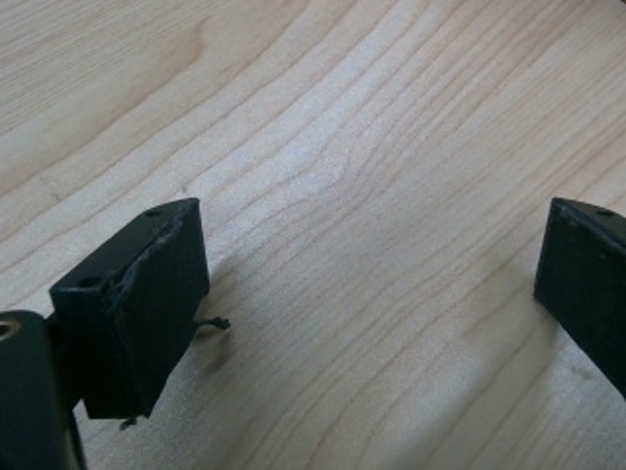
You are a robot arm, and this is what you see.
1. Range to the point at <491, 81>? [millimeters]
124 millimeters
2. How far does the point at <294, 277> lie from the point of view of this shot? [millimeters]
103 millimeters
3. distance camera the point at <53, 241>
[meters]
0.11 meters
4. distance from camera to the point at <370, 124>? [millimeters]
120 millimeters
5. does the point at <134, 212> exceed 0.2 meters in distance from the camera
no
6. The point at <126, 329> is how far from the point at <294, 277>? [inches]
2 inches
